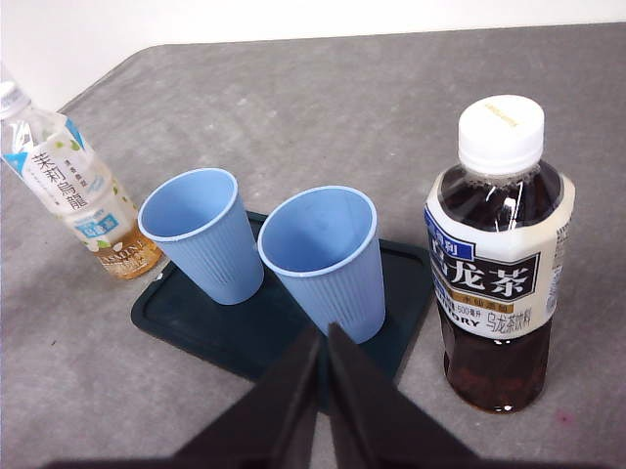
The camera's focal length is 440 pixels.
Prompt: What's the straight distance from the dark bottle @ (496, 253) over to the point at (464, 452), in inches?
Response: approximately 5.2 in

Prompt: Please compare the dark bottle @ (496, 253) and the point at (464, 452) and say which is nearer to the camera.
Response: the point at (464, 452)

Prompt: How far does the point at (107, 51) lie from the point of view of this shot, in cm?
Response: approximately 100.8 cm

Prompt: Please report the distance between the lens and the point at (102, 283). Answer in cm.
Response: approximately 47.4 cm

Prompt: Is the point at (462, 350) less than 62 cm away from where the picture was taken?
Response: yes

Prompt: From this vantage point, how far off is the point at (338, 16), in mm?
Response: approximately 716 mm

